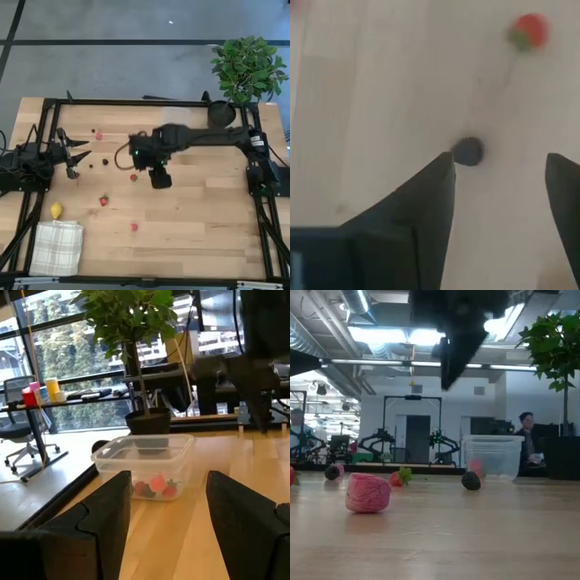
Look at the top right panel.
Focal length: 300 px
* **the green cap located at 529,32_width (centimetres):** 2.9
